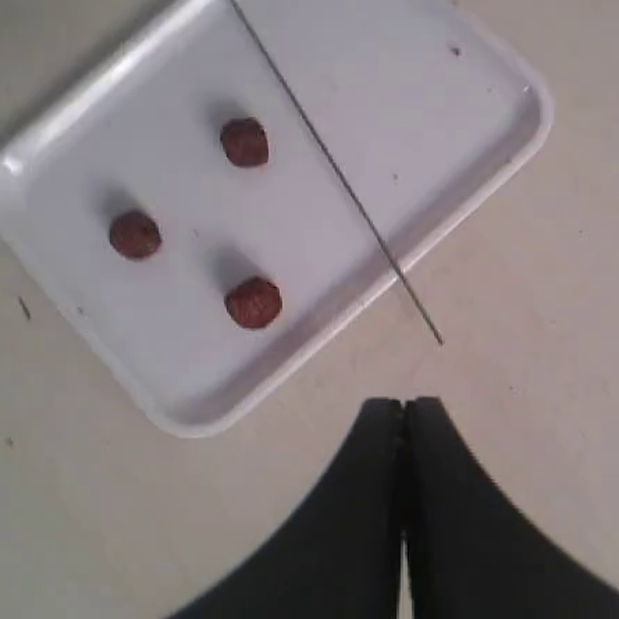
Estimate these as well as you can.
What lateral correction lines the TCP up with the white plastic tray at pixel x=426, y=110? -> right 17 millimeters
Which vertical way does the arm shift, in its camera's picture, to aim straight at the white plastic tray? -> up
